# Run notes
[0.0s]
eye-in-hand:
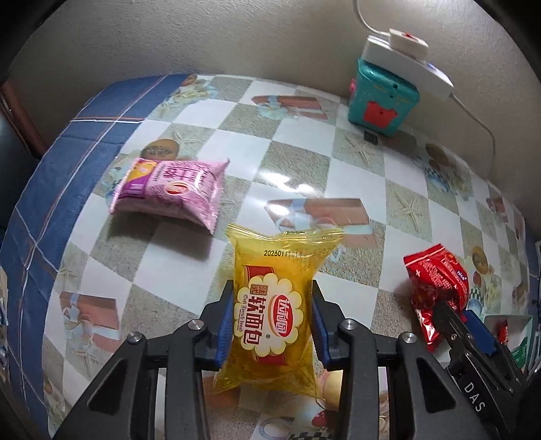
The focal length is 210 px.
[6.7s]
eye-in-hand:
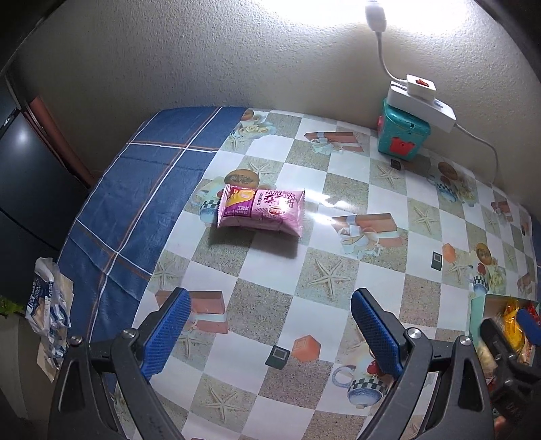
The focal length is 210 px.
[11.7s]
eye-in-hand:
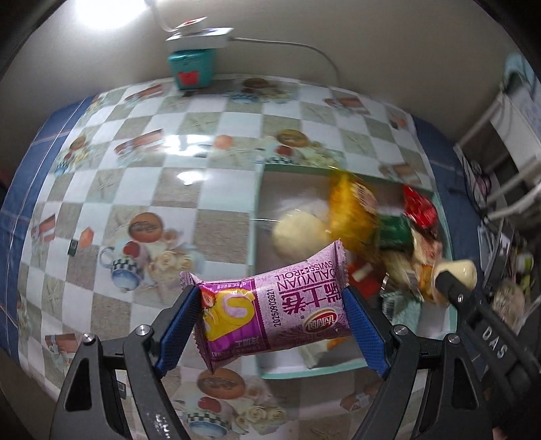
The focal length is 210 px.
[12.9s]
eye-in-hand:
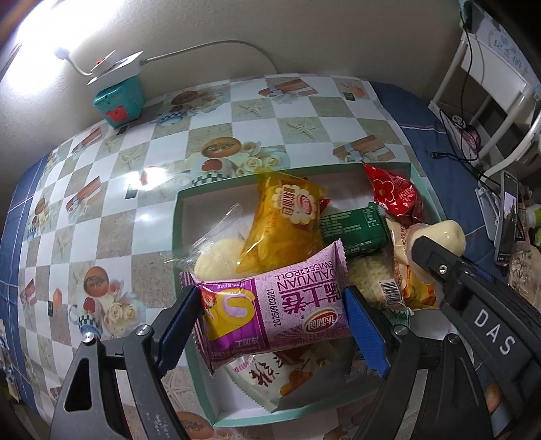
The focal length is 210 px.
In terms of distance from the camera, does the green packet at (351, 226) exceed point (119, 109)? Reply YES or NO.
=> NO
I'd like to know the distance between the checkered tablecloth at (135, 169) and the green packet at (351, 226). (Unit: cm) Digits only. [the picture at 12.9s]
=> 28.8
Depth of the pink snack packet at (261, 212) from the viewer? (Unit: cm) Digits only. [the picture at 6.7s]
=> 22.8
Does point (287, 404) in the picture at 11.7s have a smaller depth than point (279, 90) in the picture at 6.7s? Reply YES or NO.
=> YES
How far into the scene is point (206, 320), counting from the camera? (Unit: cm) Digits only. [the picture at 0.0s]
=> 8.0
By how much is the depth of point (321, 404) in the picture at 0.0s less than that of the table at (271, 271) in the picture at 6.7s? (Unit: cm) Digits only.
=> 11.8
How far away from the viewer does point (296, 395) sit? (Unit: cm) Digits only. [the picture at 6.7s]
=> 17.0
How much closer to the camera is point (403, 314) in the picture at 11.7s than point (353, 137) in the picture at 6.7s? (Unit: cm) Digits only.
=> 13.8
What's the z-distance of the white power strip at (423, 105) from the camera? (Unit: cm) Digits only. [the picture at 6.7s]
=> 19.5
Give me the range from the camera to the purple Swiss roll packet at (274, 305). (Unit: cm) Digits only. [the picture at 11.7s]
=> 9.8
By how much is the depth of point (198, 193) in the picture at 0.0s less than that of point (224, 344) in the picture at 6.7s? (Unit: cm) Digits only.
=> 5.8
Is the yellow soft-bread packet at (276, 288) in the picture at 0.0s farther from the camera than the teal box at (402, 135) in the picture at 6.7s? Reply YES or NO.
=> NO
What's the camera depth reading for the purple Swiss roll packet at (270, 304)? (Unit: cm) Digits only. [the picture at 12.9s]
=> 9.8
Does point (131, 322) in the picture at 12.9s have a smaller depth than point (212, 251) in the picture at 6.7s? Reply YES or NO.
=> YES
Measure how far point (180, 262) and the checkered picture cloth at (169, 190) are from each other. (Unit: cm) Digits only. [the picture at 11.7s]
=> 9.6
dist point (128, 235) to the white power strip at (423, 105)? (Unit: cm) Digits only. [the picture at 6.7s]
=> 48.6
